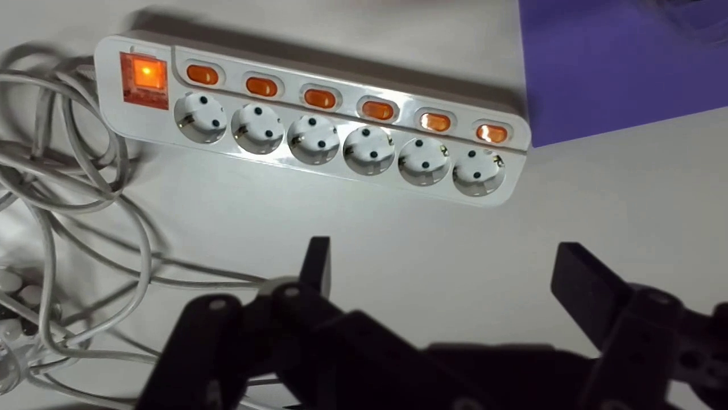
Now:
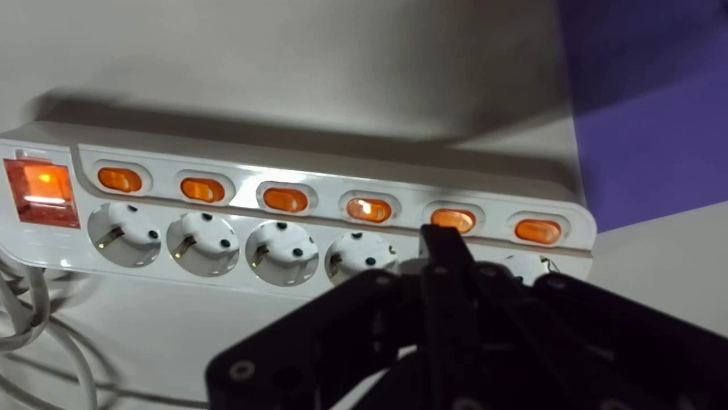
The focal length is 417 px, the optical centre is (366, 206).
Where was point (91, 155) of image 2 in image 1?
[183, 54]
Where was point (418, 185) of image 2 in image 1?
[413, 95]
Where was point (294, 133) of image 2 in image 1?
[325, 55]
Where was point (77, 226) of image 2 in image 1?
[166, 108]
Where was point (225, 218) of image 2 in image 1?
[275, 109]
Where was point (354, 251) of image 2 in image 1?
[362, 146]
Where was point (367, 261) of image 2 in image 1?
[371, 154]
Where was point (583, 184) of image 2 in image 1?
[528, 108]
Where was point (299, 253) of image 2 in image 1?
[322, 144]
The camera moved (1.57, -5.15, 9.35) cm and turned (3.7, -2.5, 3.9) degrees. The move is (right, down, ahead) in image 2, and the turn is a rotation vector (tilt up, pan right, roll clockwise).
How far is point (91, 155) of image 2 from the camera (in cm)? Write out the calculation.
Same point in image 1: (183, 54)
Lens distortion: small
Without the rotation = (183, 54) rotated by (-3.7, 2.5, -3.9) degrees = (199, 98)
Disparity in x = 199 - 91 = 108 px
Pixels from centre = 199 - 366 = -167 px
Depth = (focal length · move right - pixels from centre · move ahead) / disparity = (417 · 1.57 - (-167) · 9.35) / 108 = (654.69 - (-1561.45)) / 108 = 2216.14 / 108 = 20.5 cm
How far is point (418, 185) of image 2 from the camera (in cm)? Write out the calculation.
Same point in image 1: (413, 95)
Lens distortion: small
Without the rotation = (413, 95) rotated by (-3.7, 2.5, -3.9) degrees = (424, 119)
Disparity in y = 119 - 185 = -66 px
Pixels from centre = 119 - 206 = -87 px
Depth = (focal length · move down - pixels from centre · move ahead) / disparity = (417 · (-5.15) - (-87) · 9.35) / (-66) = (-2147.55 - (-813.45)) / (-66) = -1334.1 / (-66) = 20.2 cm
